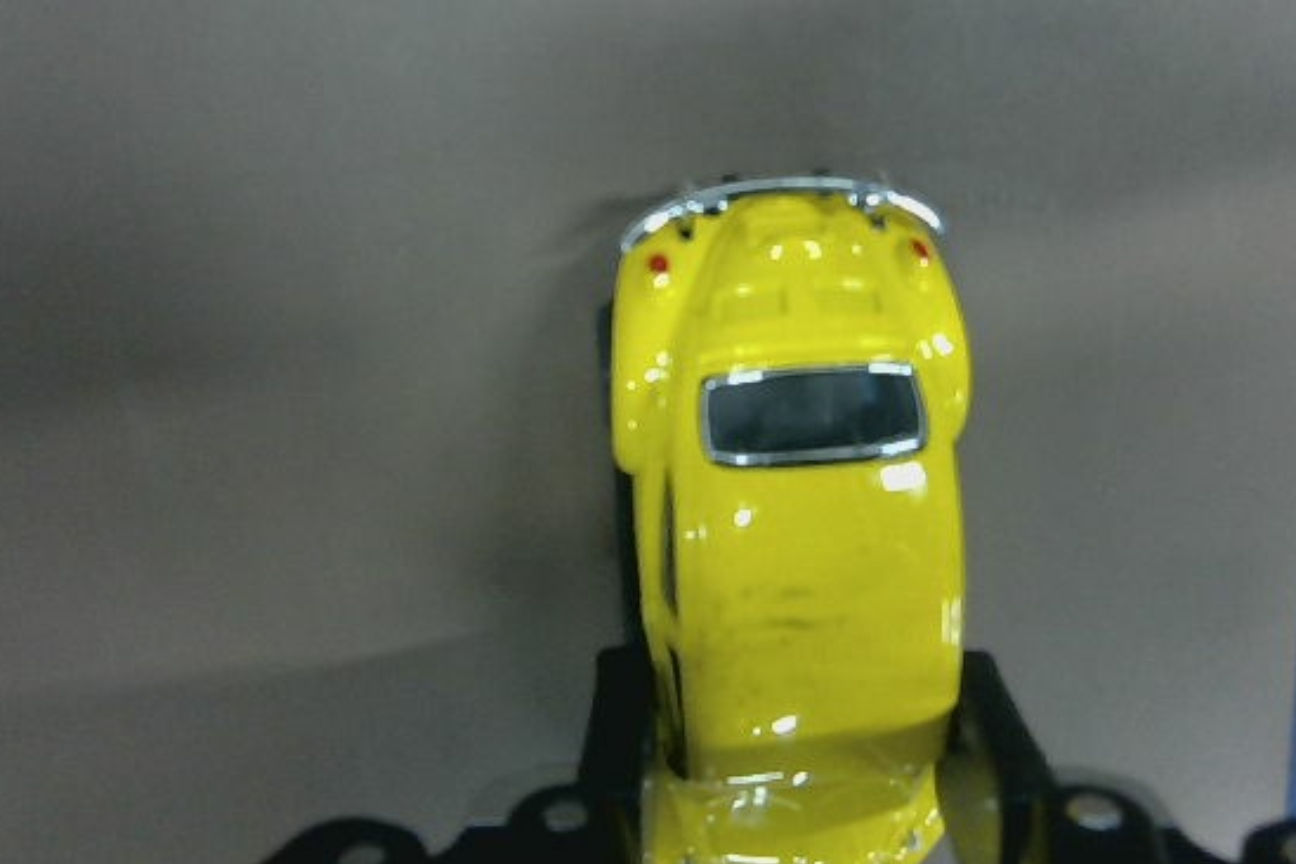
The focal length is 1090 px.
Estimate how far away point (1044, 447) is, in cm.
17.3
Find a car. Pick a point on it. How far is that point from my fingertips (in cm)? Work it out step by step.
Where the fingertips would meet: at (792, 718), depth: about 16.0 cm
Car: at (787, 367), depth: about 13.0 cm
Ahead = object depth - fingertip depth = 13.0 - 16.0 = -3.0 cm
Right of the fingertips: about -0.3 cm
Down from the fingertips: about -5.3 cm
Distance = sqrt(ahead^2 + right^2 + down^2) = sqrt((-3.0)^2 + (-0.3)^2 + (-5.3)^2) = 6.1 cm
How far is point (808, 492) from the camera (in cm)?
13.0
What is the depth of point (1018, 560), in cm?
17.9
